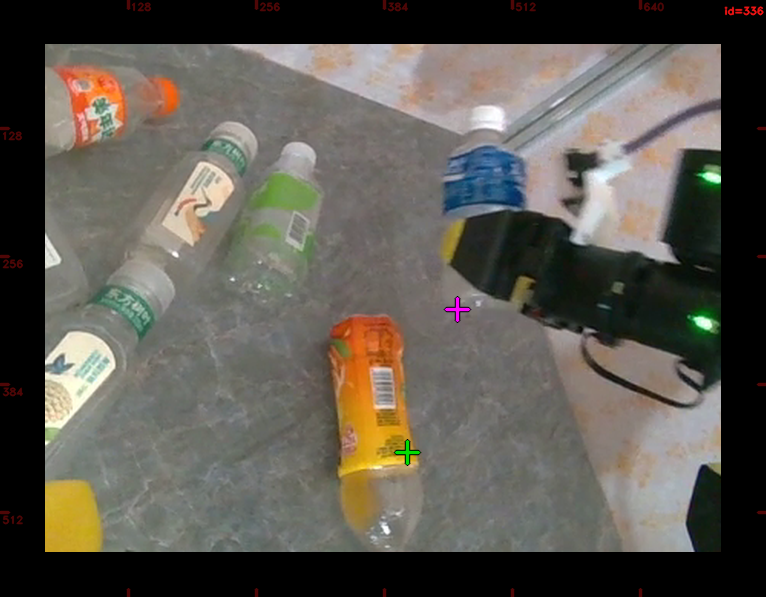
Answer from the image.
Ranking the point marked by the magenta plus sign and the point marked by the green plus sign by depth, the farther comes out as the point marked by the magenta plus sign.
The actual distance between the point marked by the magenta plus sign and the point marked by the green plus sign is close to 26.1 centimeters.
